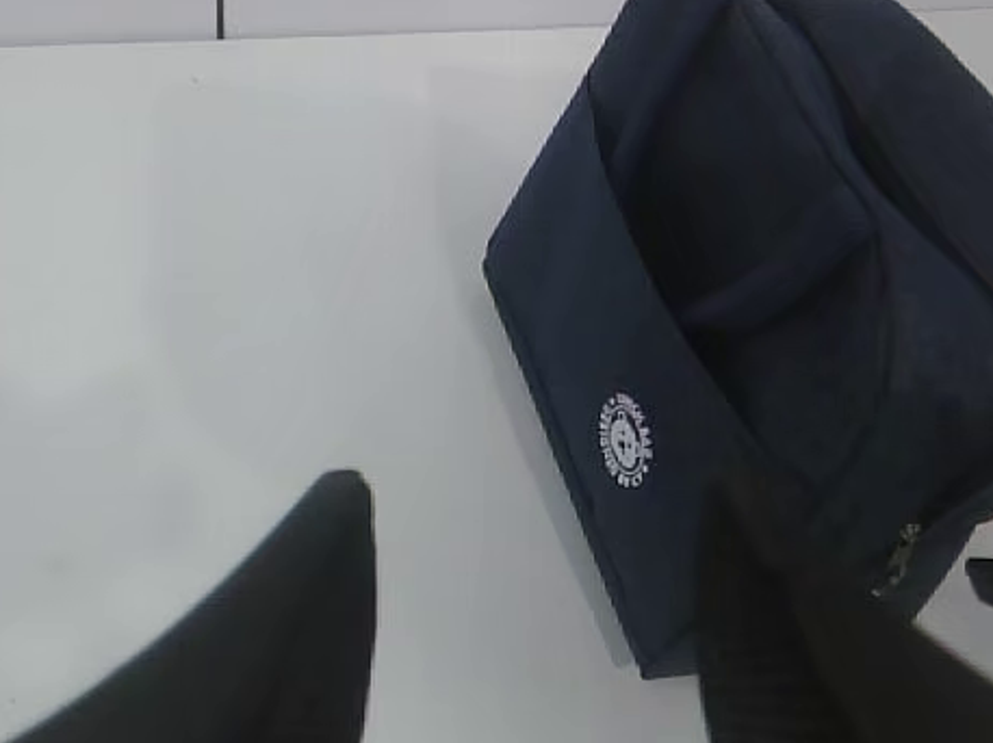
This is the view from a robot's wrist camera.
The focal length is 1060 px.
- Distance from the jaw tips to the bag @ x=785, y=261 along the approach axis?
- About 20.7 centimeters.
- Left or right: where is the bag @ x=785, y=261 relative to the jaws?
- Right.
